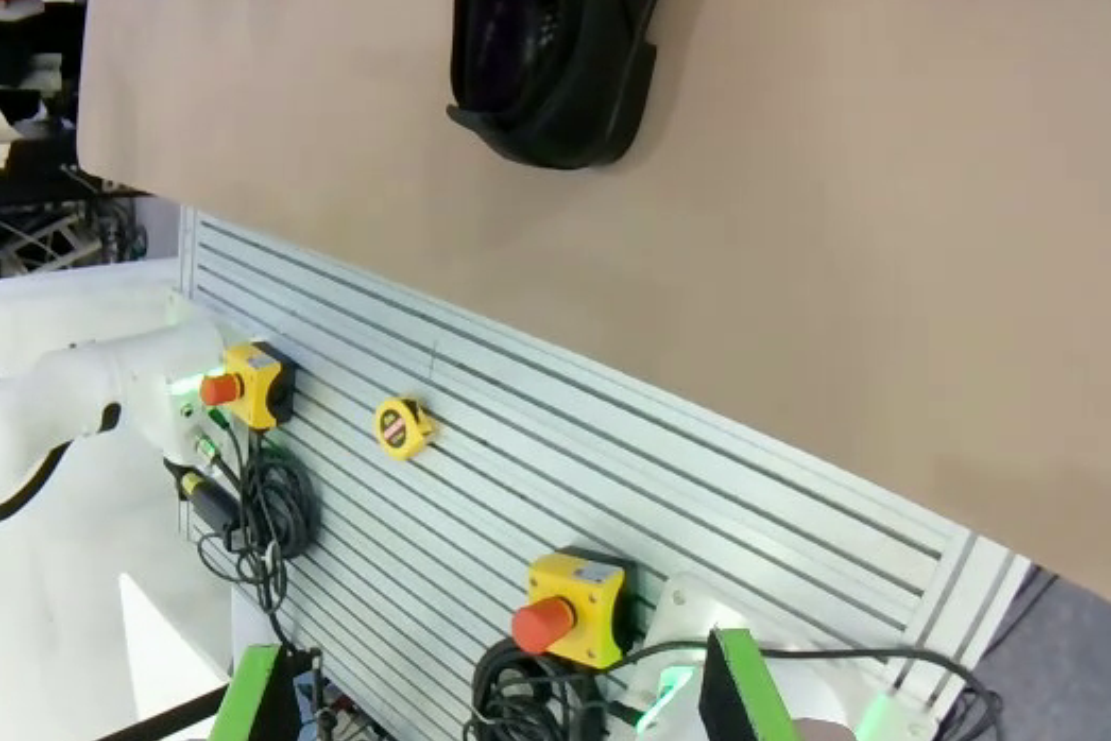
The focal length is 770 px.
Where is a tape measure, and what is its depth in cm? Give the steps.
Pixel: (404, 429)
Opposite edges: (385, 401), (418, 451)
Span in the image = √((418 - 385)² + (451 - 401)²) = 60 px
Actual span ≈ 6.1 cm
Distance = focal length · actual span / span in the image = 770 · 6.1 / 60 = 78.3 cm
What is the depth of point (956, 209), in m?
0.290
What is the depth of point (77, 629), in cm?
189.3
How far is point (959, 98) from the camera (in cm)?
27.5
